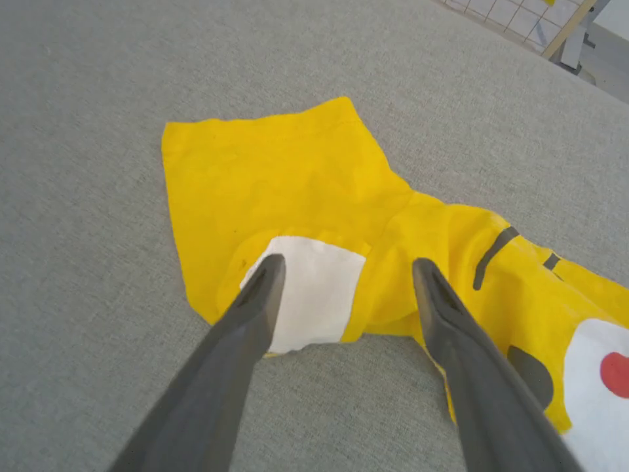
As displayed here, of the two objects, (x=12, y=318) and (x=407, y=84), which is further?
(x=407, y=84)

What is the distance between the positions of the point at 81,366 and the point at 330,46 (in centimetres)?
25.9

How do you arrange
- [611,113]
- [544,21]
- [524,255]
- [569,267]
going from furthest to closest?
[544,21] > [611,113] > [569,267] > [524,255]

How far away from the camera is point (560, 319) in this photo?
5.56 inches

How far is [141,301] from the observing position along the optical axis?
0.592 feet

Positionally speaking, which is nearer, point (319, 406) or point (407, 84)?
point (319, 406)

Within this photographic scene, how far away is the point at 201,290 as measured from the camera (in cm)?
17.8

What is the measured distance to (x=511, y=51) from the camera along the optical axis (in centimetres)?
26.1

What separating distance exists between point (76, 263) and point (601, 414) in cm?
27.2

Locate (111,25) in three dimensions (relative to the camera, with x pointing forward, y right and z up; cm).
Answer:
(23.4, -14.5, 15.1)

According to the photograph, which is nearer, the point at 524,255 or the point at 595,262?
the point at 524,255

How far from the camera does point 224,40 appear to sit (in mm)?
234

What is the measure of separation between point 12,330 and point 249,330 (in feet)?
0.597

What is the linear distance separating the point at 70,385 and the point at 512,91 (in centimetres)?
34.8

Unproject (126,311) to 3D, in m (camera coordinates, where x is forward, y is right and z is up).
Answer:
(0.179, -0.100, -0.041)

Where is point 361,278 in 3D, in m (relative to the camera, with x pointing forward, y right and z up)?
(0.155, 0.023, -0.021)

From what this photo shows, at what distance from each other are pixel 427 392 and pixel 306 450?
0.069 meters

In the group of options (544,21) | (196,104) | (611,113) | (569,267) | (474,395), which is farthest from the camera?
(544,21)

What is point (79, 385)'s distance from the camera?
0.172m

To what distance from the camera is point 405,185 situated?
194mm

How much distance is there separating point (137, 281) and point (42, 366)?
2.56 inches

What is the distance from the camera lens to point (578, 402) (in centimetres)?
13.2

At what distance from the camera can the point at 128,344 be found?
0.175 meters
